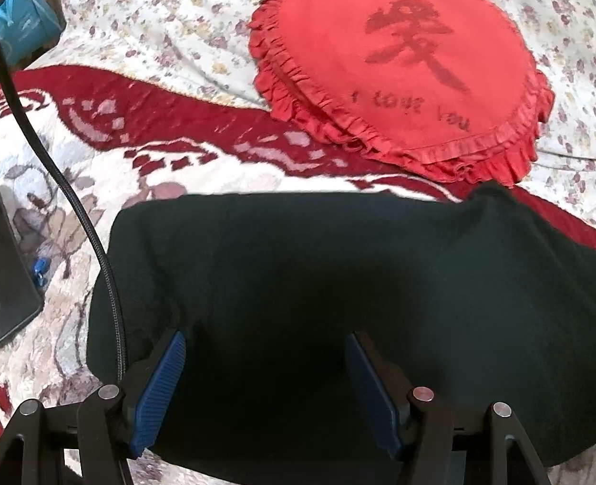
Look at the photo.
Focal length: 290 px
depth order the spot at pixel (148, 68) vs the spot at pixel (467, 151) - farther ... the spot at pixel (148, 68)
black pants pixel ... (316, 287)
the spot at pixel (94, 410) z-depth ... 2 inches
